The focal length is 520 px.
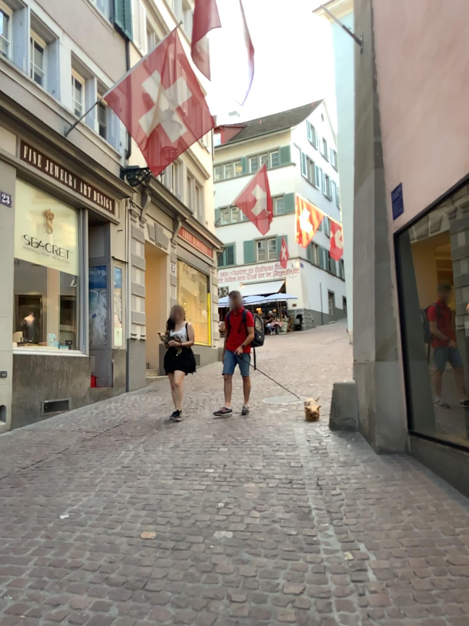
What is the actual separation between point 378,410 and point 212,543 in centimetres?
242

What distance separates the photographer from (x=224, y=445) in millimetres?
4996

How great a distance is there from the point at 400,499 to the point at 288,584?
1.31 m

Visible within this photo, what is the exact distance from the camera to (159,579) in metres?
2.51

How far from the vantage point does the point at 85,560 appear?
2.71 metres

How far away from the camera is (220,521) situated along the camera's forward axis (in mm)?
3205

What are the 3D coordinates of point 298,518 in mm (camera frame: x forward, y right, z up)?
(3225, 403, -1322)

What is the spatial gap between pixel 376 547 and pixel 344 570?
302mm

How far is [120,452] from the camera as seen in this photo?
4.78 metres

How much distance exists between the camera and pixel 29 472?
4305mm

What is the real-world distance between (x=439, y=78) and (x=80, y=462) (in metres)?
4.17

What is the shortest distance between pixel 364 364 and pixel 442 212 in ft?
5.24

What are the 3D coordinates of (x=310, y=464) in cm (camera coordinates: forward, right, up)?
(431, 64, -132)

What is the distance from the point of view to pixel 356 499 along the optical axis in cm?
350

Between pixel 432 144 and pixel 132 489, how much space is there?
3.38 meters

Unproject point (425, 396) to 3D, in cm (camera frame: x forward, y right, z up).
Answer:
(463, 172, -80)

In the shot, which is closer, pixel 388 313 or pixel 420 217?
pixel 420 217

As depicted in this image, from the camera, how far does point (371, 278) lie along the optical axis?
491cm

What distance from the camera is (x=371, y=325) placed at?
483 cm
